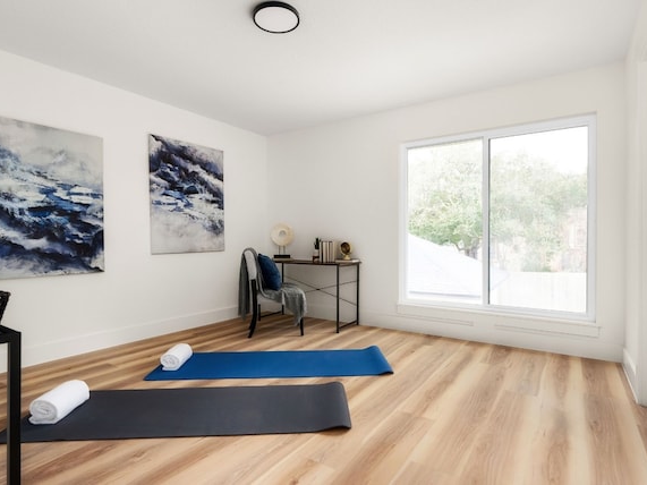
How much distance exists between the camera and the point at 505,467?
5.52 ft

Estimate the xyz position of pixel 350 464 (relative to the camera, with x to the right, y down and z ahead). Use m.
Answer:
(0.13, 1.05, 1.73)

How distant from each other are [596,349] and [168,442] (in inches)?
135

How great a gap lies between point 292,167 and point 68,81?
2608mm

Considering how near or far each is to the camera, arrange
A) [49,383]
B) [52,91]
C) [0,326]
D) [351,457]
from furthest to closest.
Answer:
1. [52,91]
2. [49,383]
3. [351,457]
4. [0,326]

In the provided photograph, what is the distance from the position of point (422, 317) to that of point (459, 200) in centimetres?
137

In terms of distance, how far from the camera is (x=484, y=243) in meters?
3.77

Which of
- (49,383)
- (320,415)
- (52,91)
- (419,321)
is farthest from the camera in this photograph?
(419,321)

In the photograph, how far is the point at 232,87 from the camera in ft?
12.0

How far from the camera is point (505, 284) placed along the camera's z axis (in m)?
3.68

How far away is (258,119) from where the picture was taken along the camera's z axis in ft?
15.2

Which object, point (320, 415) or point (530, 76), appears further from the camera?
point (530, 76)

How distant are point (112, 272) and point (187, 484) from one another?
105 inches

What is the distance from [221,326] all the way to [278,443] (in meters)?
2.74

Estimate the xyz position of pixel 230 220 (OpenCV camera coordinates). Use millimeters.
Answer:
(-1214, -290, 4839)

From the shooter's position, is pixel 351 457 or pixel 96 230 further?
pixel 96 230

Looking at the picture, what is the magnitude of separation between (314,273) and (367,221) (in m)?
1.07

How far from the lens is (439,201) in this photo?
411 centimetres

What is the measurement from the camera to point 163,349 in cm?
356

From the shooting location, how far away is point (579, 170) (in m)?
3.30

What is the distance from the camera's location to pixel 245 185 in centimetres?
505

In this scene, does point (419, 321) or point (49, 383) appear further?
point (419, 321)

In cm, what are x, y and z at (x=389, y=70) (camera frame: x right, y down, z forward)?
(59, -153, 325)
